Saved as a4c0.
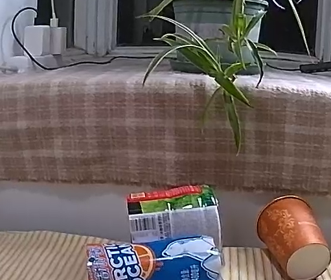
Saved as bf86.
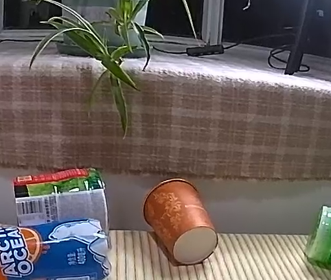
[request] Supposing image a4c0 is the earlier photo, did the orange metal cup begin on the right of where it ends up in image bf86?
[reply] yes
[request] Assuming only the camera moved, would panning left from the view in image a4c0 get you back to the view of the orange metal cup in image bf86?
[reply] no
